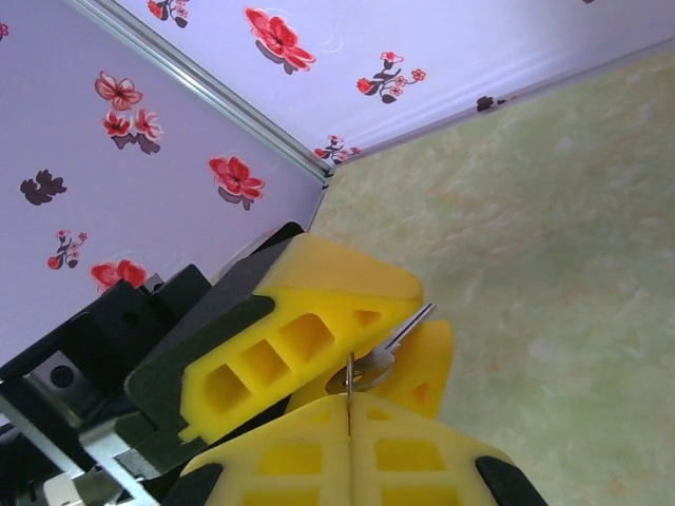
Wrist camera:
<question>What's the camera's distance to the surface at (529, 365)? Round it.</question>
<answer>about 34 centimetres</answer>
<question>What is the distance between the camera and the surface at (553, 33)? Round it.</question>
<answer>about 45 centimetres</answer>
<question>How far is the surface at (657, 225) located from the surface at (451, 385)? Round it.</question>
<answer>about 22 centimetres</answer>
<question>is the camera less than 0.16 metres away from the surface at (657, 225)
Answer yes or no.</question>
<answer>no</answer>
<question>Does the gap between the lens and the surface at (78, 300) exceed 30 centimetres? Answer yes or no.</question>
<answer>yes</answer>
